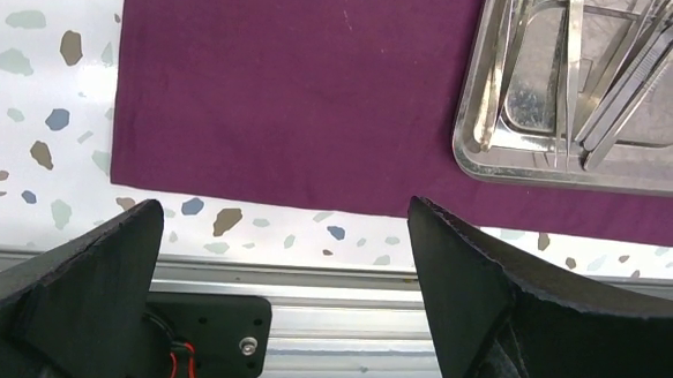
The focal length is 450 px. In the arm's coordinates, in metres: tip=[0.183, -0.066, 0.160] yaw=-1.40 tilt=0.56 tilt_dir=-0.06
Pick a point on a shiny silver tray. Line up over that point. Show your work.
Shiny silver tray: at (469, 137)
Where the gripper would land: (262, 100)
Offset right in the picture ≈ 0.142 m
Offset up in the picture ≈ -0.030 m
Picture right, in the arm's axes = (cos(yaw), sin(yaw)) = (cos(-1.40), sin(-1.40)) = (0.170, -0.985)
Picture up, in the arm's axes = (-sin(yaw), cos(yaw)) = (0.985, 0.170)
Move = offset right × picture right + offset up × picture up = 0.142 × (0.170, -0.985) + (-0.030) × (0.985, 0.170) = (-0.005, -0.145) m
Goal = tip + move = (0.183, -0.066) + (-0.005, -0.145) = (0.178, -0.211) m
Length of the move = √((-0.005)² + (-0.145)²) = 0.145 m
Lined up to begin with (within 0.02 m)? 0.145 ≥ 0.02, so no
